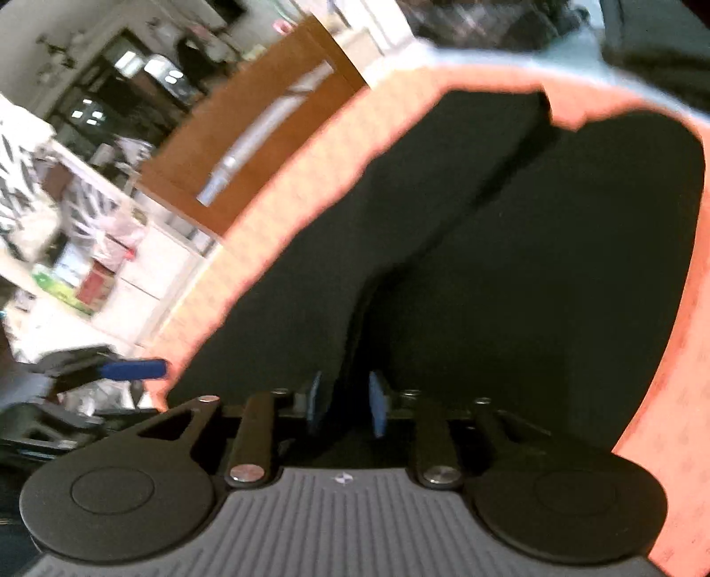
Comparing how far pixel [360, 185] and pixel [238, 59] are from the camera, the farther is pixel [238, 59].
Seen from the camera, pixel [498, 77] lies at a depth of 278 millimeters.
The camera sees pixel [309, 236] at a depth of 259 millimeters.
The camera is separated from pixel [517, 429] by 72 millimeters.
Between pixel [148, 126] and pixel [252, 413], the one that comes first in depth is pixel [252, 413].
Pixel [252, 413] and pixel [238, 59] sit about 4747 millimeters from each other.
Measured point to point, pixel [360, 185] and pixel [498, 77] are 223 millimeters apart.
